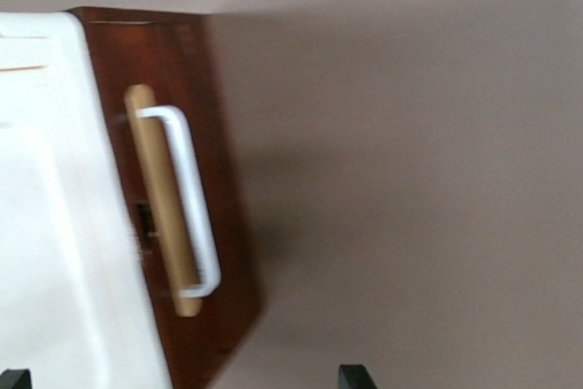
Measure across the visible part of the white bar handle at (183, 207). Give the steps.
True size ≈ 17.3 cm
Edges: (159, 105), (204, 295)
Size in the image = √((204 - 159)² + (295 - 105)²) = 195 px
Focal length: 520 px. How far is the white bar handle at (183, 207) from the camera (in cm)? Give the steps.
Distance = focal length · true size / size in the image = 520 · 17.3 / 195 = 46.1 cm
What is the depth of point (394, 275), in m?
0.533
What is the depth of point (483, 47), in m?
0.442
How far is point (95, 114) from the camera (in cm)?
38.9
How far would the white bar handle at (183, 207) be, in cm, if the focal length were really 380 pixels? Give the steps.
Distance = focal length · true size / size in the image = 380 · 17.3 / 195 = 33.7 cm
